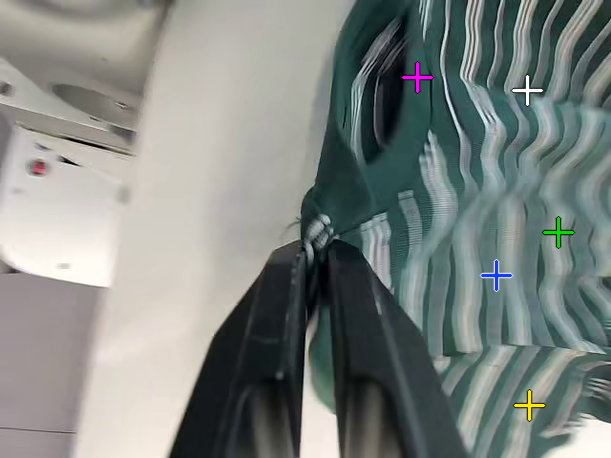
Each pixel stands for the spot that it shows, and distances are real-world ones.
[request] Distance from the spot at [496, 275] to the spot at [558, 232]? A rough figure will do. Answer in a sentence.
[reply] The direct distance between the spot at [558, 232] and the spot at [496, 275] works out to 5 cm.
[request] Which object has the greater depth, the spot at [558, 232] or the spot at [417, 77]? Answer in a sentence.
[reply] Out of the spot at [558, 232] and the spot at [417, 77], the one further from the camera is the spot at [558, 232].
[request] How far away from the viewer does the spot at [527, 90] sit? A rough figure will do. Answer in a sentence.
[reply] Measured from the camera, the spot at [527, 90] is 16 cm away.
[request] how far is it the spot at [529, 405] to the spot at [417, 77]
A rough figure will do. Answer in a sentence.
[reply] Measured in 3D, the distance from the spot at [529, 405] to the spot at [417, 77] is 19 cm.
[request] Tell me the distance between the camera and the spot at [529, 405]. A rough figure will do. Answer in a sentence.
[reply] The spot at [529, 405] sits 16 cm from the camera.
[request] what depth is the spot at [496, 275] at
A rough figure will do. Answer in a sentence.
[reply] In this image, the depth of the spot at [496, 275] is roughly 16 cm.
